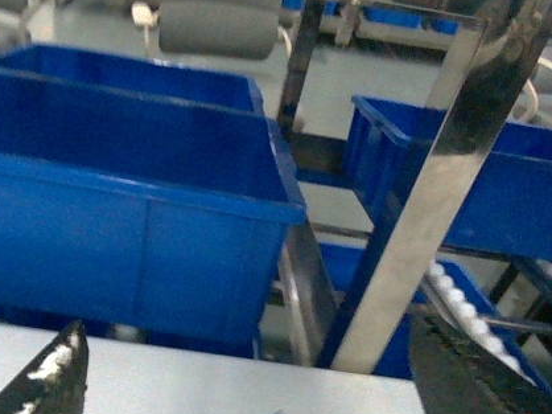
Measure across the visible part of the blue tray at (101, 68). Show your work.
Actual size ≈ 46.4 cm
Opposite edges: (10, 53), (262, 97)
Size in the image = √((262 - 10)² + (97 - 53)²) = 256 px
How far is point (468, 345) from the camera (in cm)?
8.6
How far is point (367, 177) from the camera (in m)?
0.909
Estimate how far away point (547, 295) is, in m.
0.860
